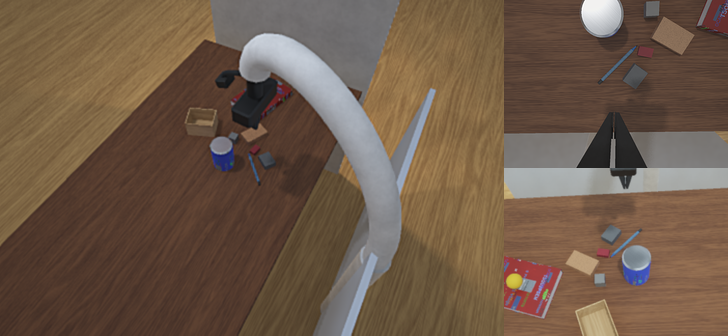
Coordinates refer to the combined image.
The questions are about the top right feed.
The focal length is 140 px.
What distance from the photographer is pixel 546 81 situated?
38.5 centimetres

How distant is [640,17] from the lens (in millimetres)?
337

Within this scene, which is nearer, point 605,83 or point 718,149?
point 605,83

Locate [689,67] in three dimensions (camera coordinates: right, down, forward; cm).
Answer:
(19.6, -4.5, 37.6)

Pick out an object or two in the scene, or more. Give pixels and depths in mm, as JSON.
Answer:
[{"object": "block", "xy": [634, 76], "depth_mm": 359}, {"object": "can", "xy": [601, 17], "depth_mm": 236}, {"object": "pen", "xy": [616, 65], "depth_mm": 364}, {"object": "box", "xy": [672, 35], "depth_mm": 331}]

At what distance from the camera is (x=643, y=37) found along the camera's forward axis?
13.85 inches

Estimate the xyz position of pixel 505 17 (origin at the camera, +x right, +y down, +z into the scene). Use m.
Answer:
(-0.262, -0.157, 0.334)

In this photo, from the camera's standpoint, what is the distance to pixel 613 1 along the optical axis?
0.229 metres

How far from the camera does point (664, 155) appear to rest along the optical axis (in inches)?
25.07

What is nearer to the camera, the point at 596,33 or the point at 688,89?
the point at 596,33

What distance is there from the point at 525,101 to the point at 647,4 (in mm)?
404

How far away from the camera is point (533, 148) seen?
68.4 cm

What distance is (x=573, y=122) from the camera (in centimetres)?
42.6

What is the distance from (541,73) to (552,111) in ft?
0.379

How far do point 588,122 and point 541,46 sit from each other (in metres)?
0.243

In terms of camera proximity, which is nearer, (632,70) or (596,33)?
(596,33)

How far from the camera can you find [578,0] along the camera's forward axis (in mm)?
325

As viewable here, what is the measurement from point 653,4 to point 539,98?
0.379 metres
